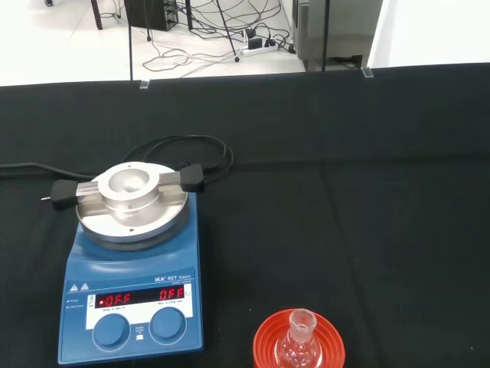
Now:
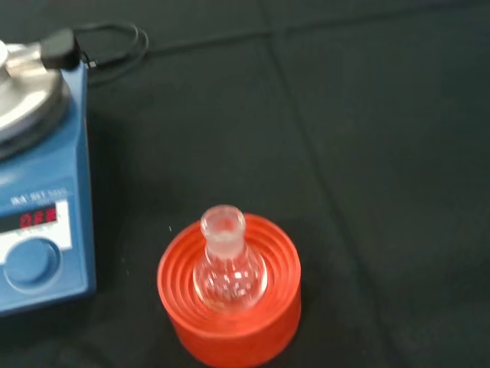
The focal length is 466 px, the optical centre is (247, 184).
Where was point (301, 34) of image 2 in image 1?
[346, 166]
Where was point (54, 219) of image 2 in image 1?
[182, 296]
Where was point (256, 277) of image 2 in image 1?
[314, 356]
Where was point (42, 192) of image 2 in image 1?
[175, 275]
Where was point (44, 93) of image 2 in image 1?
[179, 206]
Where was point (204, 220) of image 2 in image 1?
[291, 315]
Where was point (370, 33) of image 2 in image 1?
[398, 174]
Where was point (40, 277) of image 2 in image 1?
[173, 335]
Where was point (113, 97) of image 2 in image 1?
[208, 200]
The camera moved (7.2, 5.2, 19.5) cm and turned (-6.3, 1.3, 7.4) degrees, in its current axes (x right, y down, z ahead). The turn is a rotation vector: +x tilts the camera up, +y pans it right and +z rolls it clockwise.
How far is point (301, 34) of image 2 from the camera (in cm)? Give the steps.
Match in image 1: (346, 166)
Lens distortion: small
Corrected for the turn = (346, 166) rotated by (6.3, -1.3, -7.4) degrees = (330, 103)
Shift in y = 103 - 34 = 69 px
Pixels from centre = 103 - 184 = -81 px
Depth = (focal length * move down - pixels from centre * move ahead) / shift = (466 * 5.2 - (-81) * 19.5) / 69 = (2423.2 - (-1579.5)) / 69 = 4002.7 / 69 = 58.0 cm
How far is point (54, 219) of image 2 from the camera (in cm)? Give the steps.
Match in image 1: (182, 296)
Lens distortion: small
Corrected for the turn = (182, 296) rotated by (6.3, -1.3, -7.4) degrees = (184, 251)
Shift in x = 184 - 54 = 130 px
Pixels from centre = 184 - 247 = -63 px
Depth = (focal length * move right - pixels from centre * move ahead) / shift = (466 * 7.2 - (-63) * 19.5) / 130 = (3355.2 - (-1228.5)) / 130 = 4583.7 / 130 = 35.3 cm
